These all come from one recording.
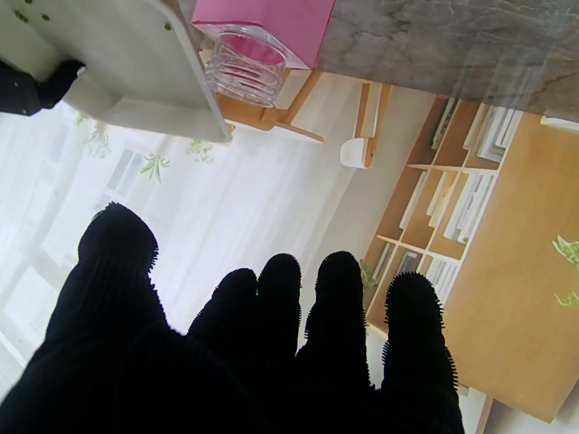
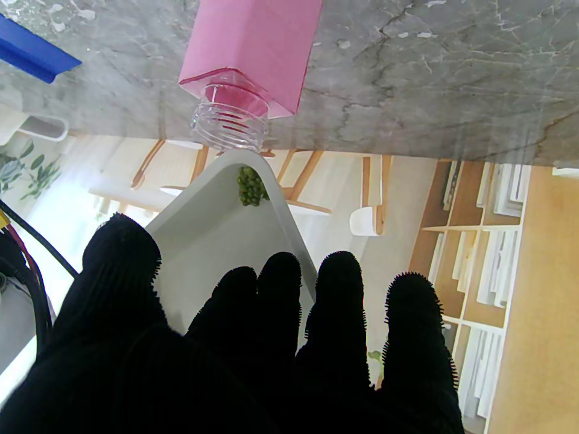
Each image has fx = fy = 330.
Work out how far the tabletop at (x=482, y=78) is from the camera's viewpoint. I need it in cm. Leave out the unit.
30.5

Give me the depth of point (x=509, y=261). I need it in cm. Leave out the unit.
41.3

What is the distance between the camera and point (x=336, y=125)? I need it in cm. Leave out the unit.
46.8

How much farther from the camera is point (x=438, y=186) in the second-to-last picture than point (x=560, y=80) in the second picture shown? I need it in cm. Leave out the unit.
18.5

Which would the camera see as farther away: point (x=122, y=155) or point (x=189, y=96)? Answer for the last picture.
point (x=122, y=155)

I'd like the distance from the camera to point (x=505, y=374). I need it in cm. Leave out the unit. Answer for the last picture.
36.4

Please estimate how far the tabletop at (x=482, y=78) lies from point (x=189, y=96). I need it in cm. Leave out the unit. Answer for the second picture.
37.2

